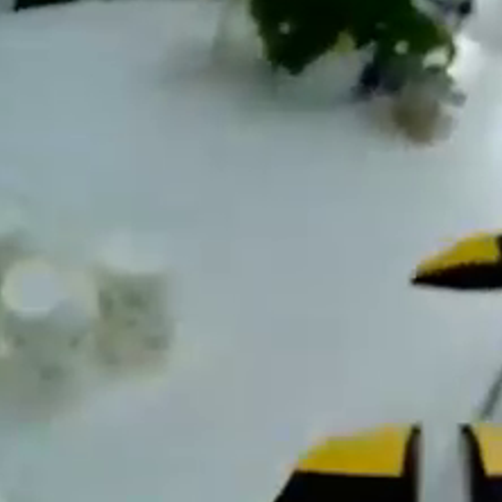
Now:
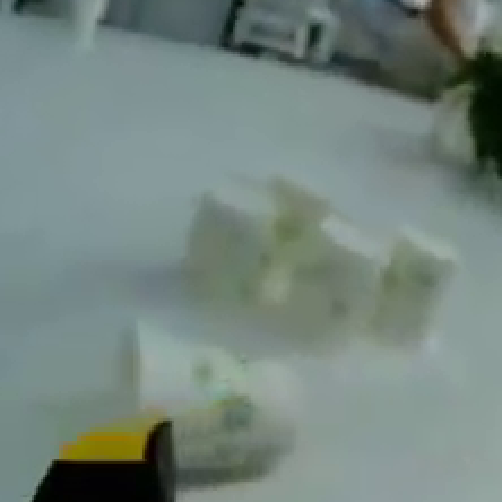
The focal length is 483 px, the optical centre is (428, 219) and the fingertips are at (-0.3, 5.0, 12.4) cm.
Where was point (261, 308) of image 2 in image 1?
out of view
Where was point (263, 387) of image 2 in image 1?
out of view
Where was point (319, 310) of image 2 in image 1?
[34, 379]
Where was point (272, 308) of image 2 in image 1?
[0, 375]
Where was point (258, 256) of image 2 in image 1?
out of view
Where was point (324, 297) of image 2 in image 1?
[31, 367]
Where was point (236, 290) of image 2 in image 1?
out of view
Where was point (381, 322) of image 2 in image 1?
[111, 353]
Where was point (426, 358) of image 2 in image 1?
[175, 368]
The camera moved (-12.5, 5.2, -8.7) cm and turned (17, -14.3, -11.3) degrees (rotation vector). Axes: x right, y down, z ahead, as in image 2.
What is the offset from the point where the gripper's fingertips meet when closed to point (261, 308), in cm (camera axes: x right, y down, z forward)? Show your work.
Same point in image 1: out of view, so can't triangulate
Depth by eye ≈ 32.2 cm
Right of the camera ≈ -11.8 cm
Down from the camera ≈ 6.3 cm
Offset = (right, down, depth) - fingertips = (-11.8, 6.3, 32.2) - (-0.3, 5.0, 12.4) = (-11.5, 1.3, 19.8) cm
Would the fingertips close on that exact spot? no
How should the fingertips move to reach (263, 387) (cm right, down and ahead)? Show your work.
Same point in image 1: out of view, so can't triangulate
Depth by eye ≈ 20.2 cm
Right of the camera ≈ -7.6 cm
Down from the camera ≈ 7.7 cm
Offset = (right, down, depth) - fingertips = (-7.6, 7.7, 20.2) - (-0.3, 5.0, 12.4) = (-7.3, 2.7, 7.8) cm
Would the fingertips close on that exact spot? no
